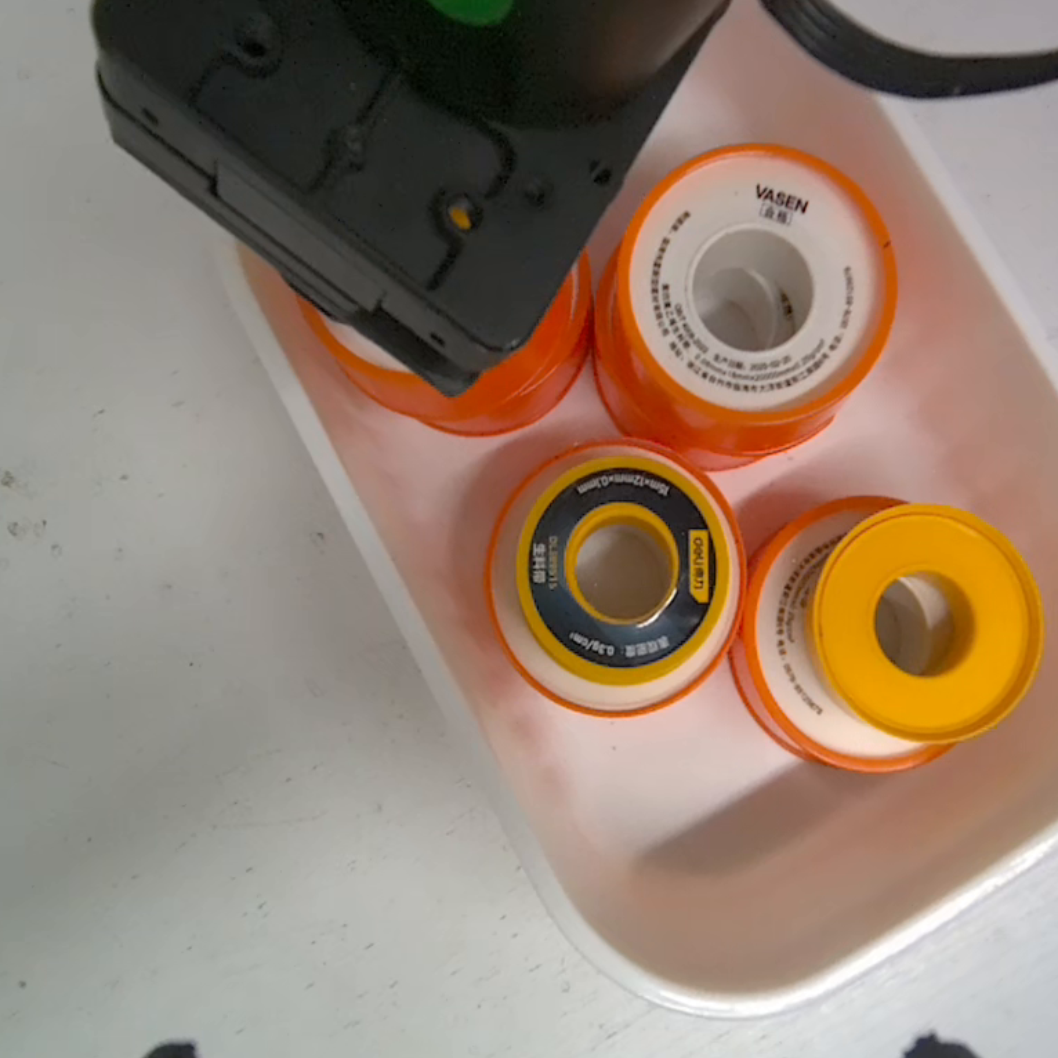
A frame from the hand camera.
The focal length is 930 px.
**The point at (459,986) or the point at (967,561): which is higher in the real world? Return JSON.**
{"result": "point at (967,561)"}

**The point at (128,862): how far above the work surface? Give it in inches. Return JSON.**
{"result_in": 0.0}

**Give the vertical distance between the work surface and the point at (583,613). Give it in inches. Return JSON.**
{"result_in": 1.7}

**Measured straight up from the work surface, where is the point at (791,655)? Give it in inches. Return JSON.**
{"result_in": 1.0}

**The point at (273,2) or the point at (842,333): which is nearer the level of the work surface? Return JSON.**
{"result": "point at (842,333)"}

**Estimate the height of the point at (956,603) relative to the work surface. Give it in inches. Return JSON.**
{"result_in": 1.5}

